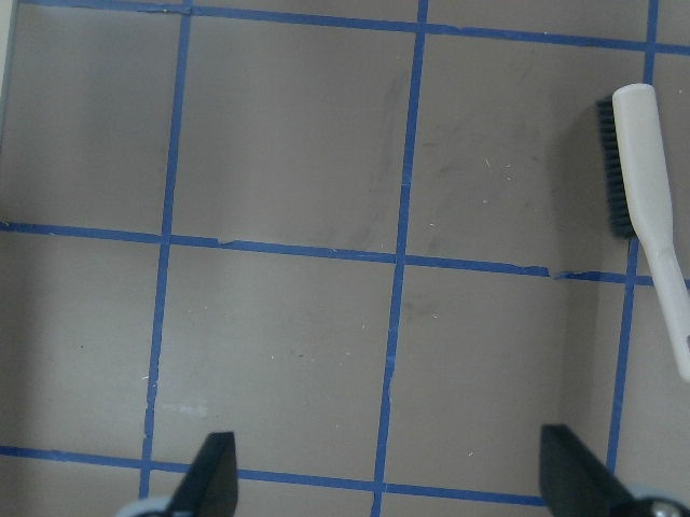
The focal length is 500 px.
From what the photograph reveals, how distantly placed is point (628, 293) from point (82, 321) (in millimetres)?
563

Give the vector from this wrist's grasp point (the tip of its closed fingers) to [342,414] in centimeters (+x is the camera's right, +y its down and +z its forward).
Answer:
(-1.7, 10.2, 35.7)

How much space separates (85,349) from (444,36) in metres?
0.491

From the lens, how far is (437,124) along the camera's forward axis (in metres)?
0.509

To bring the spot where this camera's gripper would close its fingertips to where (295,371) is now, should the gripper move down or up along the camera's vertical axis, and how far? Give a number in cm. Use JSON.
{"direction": "down", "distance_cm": 5.7}

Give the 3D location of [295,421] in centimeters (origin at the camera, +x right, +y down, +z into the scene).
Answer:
(-5.2, 16.7, 51.9)

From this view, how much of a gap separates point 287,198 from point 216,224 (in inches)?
3.08

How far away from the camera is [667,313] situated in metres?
0.440

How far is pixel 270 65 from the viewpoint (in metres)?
0.510

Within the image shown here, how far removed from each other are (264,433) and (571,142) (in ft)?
1.423

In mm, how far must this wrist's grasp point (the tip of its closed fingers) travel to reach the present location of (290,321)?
363

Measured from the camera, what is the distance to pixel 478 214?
0.510 metres

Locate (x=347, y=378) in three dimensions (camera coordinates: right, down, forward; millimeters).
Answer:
(1, 122, 517)

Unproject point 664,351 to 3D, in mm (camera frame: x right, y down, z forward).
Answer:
(325, 93, 510)

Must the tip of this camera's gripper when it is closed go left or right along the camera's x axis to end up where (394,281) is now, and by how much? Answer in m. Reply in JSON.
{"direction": "right", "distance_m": 0.037}

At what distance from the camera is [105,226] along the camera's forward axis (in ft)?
1.699

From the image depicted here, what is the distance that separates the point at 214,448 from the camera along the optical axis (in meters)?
0.133

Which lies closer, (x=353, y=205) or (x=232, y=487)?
(x=232, y=487)

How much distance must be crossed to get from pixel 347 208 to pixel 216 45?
0.214m

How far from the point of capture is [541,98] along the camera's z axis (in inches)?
19.91

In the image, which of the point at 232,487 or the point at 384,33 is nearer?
the point at 232,487

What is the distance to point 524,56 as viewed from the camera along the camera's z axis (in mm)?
505

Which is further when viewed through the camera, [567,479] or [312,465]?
[312,465]

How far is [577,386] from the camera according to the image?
1.681 ft

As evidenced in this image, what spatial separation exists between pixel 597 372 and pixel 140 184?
50.8 centimetres
